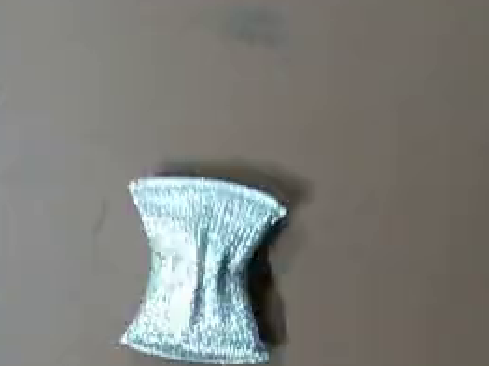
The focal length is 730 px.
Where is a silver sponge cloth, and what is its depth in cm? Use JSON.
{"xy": [202, 273], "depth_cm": 44.6}
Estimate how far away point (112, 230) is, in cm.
46.3
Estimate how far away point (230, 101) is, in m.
0.438
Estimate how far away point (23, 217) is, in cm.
46.2
